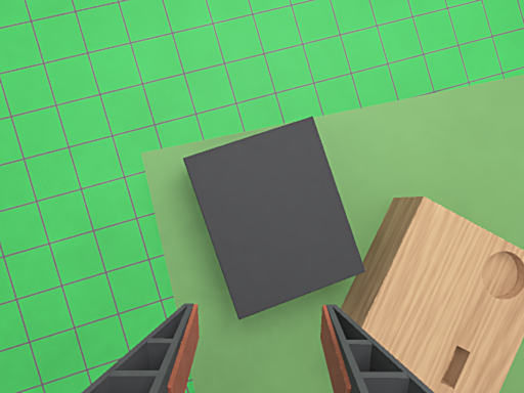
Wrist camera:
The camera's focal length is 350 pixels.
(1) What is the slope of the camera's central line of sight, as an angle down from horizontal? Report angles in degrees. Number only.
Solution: 84
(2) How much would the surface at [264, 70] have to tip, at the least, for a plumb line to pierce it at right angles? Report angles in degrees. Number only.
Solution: 0
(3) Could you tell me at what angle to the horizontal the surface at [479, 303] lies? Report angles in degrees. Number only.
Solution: 0
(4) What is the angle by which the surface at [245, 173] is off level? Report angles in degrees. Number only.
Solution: 0
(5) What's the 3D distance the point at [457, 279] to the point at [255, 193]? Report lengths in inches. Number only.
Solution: 6
